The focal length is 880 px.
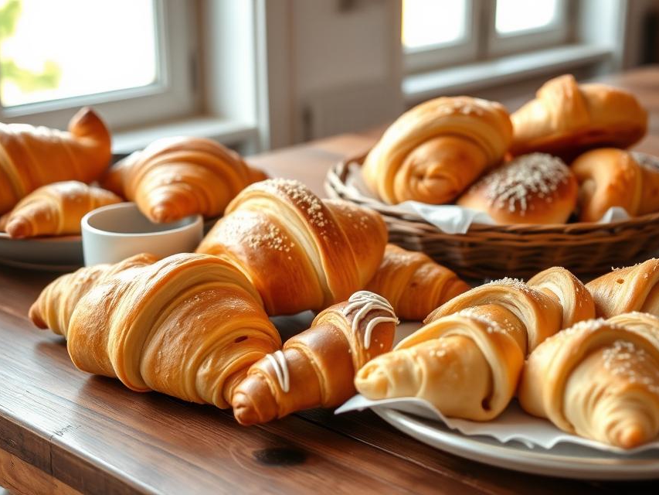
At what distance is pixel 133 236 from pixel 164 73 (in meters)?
1.66

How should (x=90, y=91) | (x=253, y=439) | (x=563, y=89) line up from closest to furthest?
(x=253, y=439)
(x=563, y=89)
(x=90, y=91)

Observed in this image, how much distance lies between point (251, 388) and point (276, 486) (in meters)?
0.07

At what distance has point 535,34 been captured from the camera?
3.83 metres

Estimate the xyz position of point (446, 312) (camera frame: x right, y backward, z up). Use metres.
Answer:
(0.09, -0.69, -0.05)

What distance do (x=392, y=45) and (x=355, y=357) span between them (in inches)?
95.8

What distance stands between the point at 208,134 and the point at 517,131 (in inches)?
54.3

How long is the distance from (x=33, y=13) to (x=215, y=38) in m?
0.53

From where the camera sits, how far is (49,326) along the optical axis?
831mm

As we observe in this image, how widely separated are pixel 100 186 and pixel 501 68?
8.61ft

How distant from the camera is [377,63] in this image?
115 inches

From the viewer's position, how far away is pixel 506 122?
107 centimetres

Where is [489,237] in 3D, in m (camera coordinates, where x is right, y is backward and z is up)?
(0.17, -0.92, 0.01)

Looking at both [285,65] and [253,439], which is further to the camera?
[285,65]

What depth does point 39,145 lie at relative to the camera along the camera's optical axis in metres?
1.08

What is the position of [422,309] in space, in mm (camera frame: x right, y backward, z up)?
(88, -830, -58)

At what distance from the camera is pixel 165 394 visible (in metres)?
0.72

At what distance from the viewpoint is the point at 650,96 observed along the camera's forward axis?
2.09 m

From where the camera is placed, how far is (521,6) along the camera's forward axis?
3.75m

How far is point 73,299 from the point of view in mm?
793

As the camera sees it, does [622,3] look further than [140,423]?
Yes

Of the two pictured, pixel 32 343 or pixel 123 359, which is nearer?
pixel 123 359

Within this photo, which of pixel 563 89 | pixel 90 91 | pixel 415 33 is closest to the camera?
pixel 563 89
